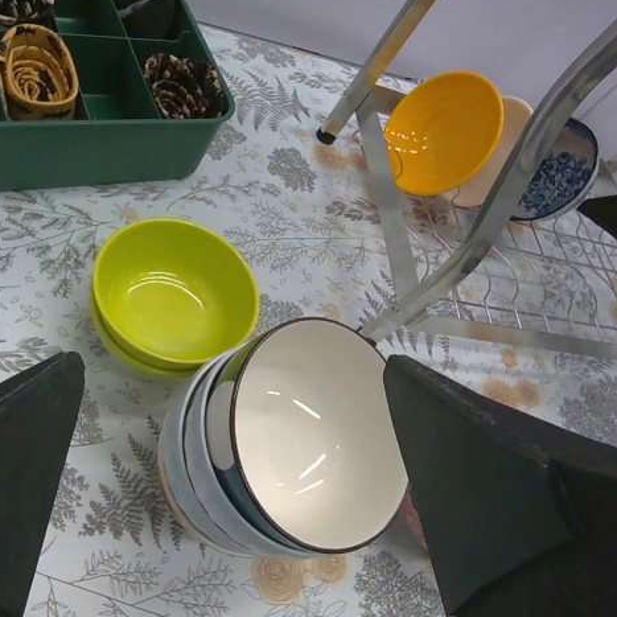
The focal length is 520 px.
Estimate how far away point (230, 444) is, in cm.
22.9
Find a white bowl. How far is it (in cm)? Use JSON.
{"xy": [299, 406], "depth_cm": 30.9}
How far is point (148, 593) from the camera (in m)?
0.322
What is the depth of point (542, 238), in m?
0.665
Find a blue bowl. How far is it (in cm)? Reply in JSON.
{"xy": [560, 184], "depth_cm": 56.9}
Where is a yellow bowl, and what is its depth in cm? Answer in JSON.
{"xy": [443, 128], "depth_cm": 51.8}
